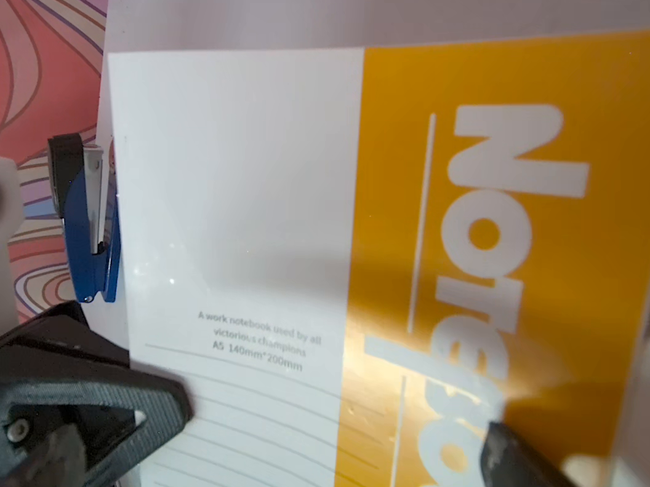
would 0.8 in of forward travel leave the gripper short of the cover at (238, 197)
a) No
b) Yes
b
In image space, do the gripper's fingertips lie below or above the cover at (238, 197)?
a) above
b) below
b
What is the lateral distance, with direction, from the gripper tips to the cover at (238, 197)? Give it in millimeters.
Left by 16 mm
